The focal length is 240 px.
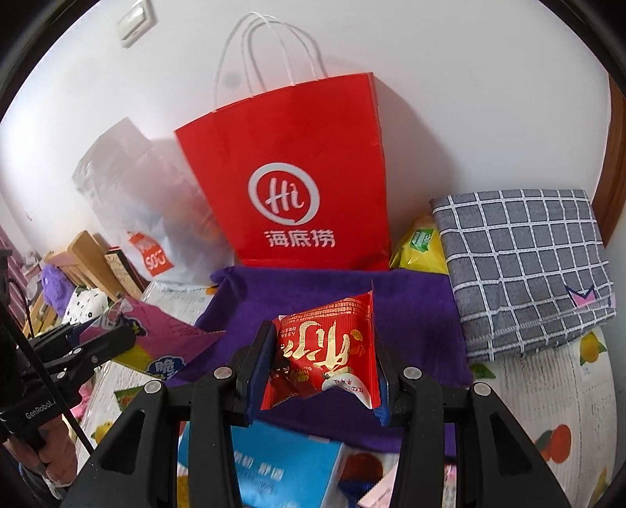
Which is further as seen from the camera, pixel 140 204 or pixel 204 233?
pixel 204 233

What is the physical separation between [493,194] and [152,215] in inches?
19.43

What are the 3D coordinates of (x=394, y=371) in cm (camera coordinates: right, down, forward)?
(2.7, 3.8, 7.8)

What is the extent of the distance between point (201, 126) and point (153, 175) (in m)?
0.13

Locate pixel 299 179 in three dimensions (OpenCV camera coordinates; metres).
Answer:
(-0.019, -0.090, 0.243)

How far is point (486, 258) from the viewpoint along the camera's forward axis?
0.843 ft

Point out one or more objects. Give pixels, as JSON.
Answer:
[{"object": "purple cloth", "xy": [325, 297]}]

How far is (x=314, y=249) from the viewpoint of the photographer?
314 mm

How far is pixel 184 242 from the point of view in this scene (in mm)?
327

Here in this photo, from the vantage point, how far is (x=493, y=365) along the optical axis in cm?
20.8

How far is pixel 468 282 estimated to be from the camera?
244 millimetres

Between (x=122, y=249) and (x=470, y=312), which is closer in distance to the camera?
(x=470, y=312)

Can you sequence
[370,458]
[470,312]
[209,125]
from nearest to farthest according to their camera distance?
[370,458] → [209,125] → [470,312]

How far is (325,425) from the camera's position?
210 millimetres

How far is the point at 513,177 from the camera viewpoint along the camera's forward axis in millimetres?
265

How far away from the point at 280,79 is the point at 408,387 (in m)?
0.34

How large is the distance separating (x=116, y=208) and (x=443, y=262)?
0.47m

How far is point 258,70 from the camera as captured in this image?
0.773 ft
